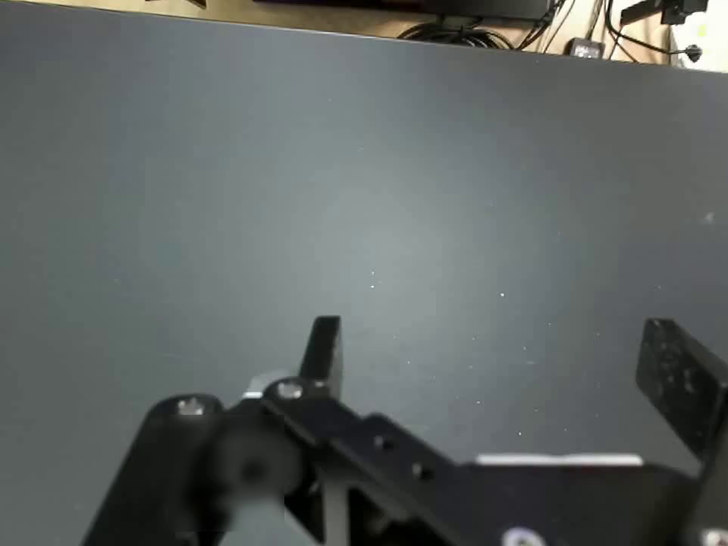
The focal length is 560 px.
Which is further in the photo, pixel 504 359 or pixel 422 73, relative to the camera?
pixel 504 359

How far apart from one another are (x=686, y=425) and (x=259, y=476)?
0.333 ft

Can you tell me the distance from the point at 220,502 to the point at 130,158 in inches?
17.52

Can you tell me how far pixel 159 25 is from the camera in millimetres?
460

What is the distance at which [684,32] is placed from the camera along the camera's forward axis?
4.019 feet

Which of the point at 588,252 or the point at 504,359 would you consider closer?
the point at 588,252

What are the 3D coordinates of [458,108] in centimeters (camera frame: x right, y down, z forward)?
(8.0, -13.9, 46.6)

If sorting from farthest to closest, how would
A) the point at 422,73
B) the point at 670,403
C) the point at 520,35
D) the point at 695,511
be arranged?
the point at 520,35, the point at 422,73, the point at 670,403, the point at 695,511

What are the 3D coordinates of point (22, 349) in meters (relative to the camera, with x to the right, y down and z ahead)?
(-0.332, 0.075, 0.559)

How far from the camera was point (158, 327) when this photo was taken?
0.54m

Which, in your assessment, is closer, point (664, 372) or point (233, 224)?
point (664, 372)

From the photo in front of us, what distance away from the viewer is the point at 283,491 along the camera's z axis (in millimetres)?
116

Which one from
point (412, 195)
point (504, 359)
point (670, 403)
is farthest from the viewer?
point (504, 359)

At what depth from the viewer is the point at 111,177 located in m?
0.50

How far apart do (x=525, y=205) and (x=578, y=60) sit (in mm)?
126

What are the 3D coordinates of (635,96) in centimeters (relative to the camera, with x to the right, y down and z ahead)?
(22.7, -14.7, 45.5)

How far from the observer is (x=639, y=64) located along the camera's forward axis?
448mm

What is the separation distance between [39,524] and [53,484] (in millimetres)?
58

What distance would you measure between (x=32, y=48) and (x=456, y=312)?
42.5 centimetres

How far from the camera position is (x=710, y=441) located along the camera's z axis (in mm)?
123

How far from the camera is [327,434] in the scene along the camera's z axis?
9.5 centimetres

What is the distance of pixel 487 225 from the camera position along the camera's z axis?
49.6cm

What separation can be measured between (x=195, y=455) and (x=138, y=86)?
452 millimetres
